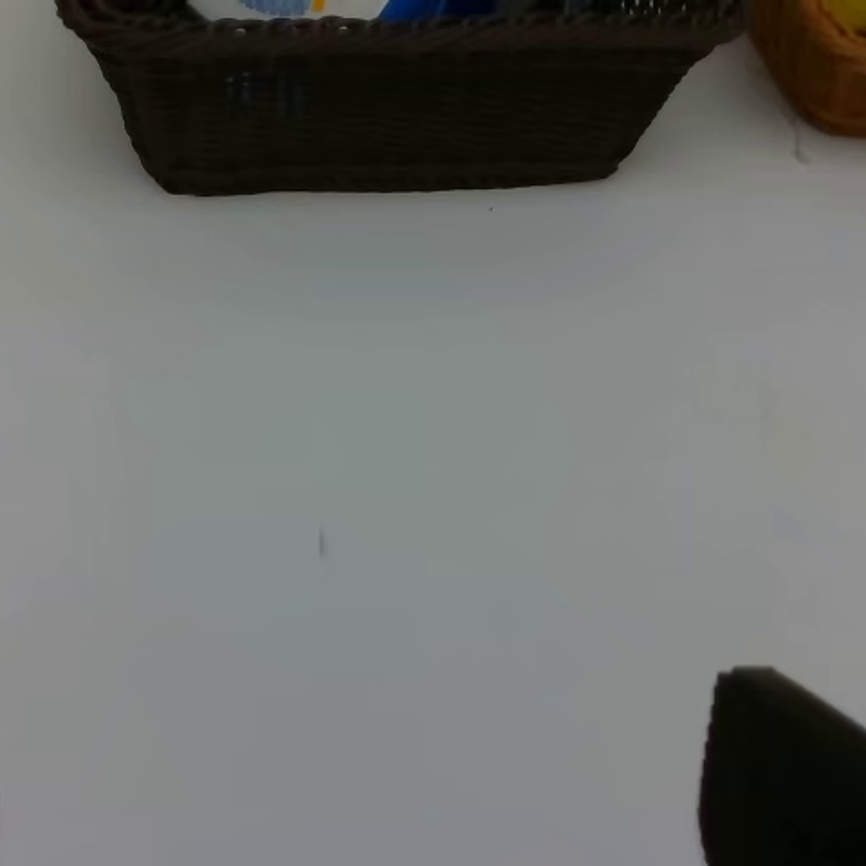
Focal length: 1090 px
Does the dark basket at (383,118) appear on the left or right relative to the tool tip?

right

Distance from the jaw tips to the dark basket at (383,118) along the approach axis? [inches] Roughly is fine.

16 inches

